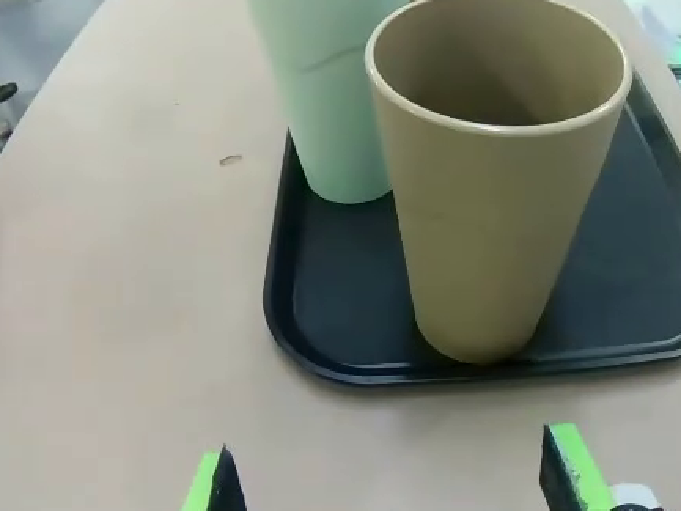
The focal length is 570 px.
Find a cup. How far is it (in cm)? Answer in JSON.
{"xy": [497, 85], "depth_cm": 22.2}
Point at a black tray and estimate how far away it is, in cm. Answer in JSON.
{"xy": [648, 266], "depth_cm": 30.0}
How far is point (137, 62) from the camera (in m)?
0.50
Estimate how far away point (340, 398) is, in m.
0.27
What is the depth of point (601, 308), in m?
0.29
